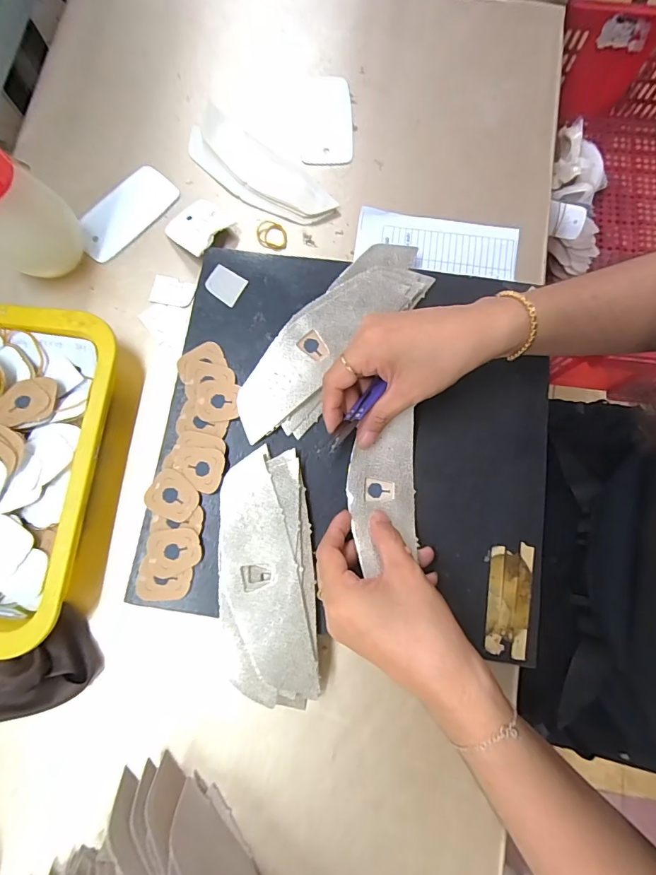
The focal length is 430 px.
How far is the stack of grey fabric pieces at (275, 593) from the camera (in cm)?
31.3
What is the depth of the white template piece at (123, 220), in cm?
40.6
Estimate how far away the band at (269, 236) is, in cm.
40.5
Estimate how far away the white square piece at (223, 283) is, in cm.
36.7
